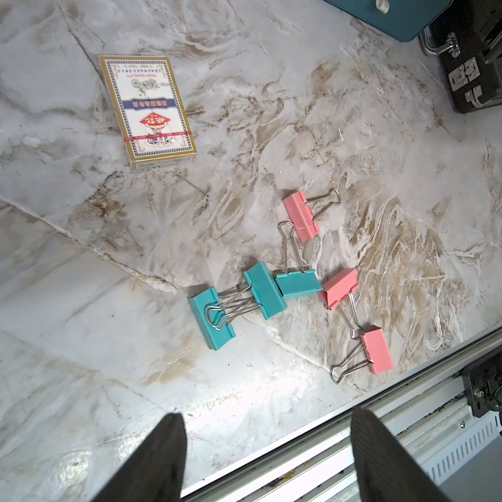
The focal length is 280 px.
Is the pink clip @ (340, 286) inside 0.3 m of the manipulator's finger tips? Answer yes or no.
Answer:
Yes
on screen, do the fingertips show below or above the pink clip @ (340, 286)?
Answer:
Below
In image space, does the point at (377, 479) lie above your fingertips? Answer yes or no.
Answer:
No
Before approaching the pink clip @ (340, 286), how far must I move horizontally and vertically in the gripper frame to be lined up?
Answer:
Right 0.083 m, down 0.083 m
